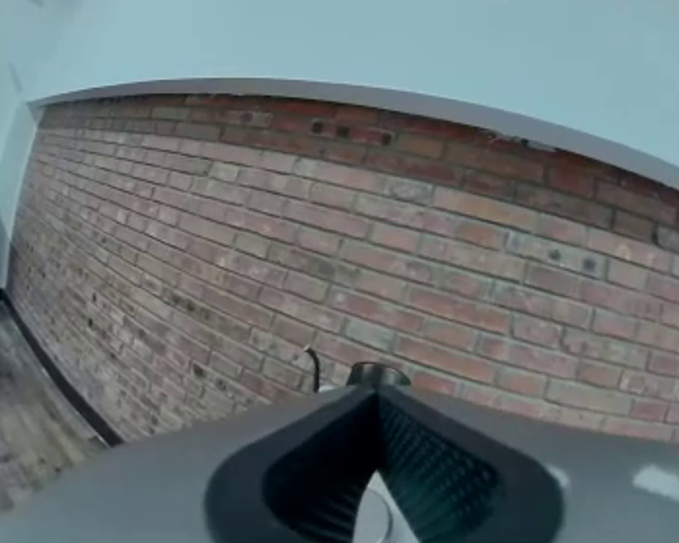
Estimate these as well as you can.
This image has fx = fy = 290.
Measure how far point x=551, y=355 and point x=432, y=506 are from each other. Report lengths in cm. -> roughly 63.6 cm
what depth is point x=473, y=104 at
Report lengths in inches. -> roughly 18.2 in
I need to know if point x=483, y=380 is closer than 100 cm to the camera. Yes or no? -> yes
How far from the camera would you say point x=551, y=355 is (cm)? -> roughly 53.5 cm
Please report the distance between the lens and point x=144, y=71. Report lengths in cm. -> roughly 77.7 cm
